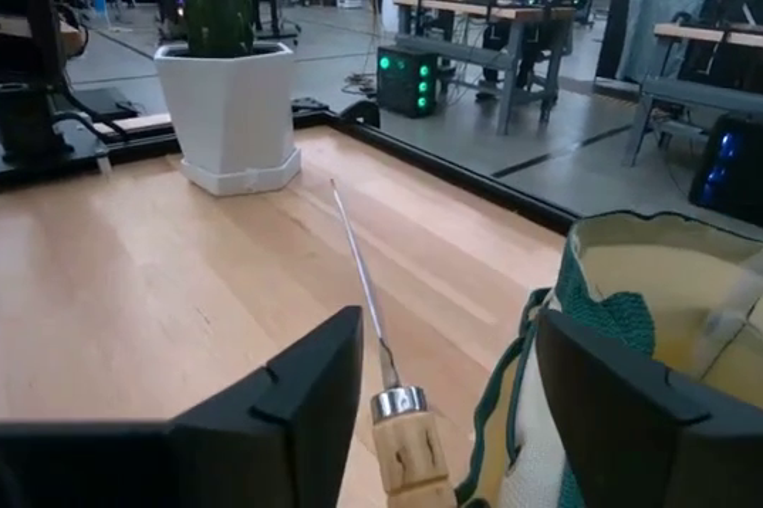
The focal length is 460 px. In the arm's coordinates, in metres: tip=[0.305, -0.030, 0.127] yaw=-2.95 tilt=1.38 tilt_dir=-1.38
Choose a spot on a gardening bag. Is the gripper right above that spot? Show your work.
Gardening bag: pixel (712, 275)
Going straight down, the gripper lands: below the picture
Error right in the picture ~ 0.111 m
Error up in the picture ~ 0.069 m
Picture right, in the arm's axes = (cos(yaw), sin(yaw)) = (cos(-2.95), sin(-2.95)) = (-0.982, -0.190)
Picture up, in the arm's axes = (-sin(yaw), cos(yaw)) = (0.190, -0.982)
Move = error right * picture right + error up * picture up = 0.111 * (-0.982, -0.190) + 0.069 * (0.190, -0.982) = (-0.096, -0.089) m
Target = tip + move = (0.305, -0.030) + (-0.096, -0.089) = (0.209, -0.119) m
Length of the move = sqrt((-0.096)**2 + (-0.089)**2) = 0.131 m
Lined up (within 0.02 m)? 0.131 >= 0.02, so no
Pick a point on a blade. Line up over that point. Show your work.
Blade: pixel (387, 358)
Going straight down, the gripper lands: below the picture
Error right in the picture ~ -0.025 m
Error up in the picture ~ 0.137 m
Picture right, in the arm's axes = (cos(yaw), sin(yaw)) = (cos(-2.95), sin(-2.95)) = (-0.982, -0.190)
Picture up, in the arm's axes = (-sin(yaw), cos(yaw)) = (0.190, -0.982)
Move = error right * picture right + error up * picture up = -0.025 * (-0.982, -0.190) + 0.137 * (0.190, -0.982) = (0.051, -0.130) m
Target = tip + move = (0.305, -0.030) + (0.051, -0.130) = (0.356, -0.160) m
Length of the move = sqrt(0.051**2 + (-0.130)**2) = 0.140 m
Lined up already (within 0.02 m)? 0.140 >= 0.02, so no
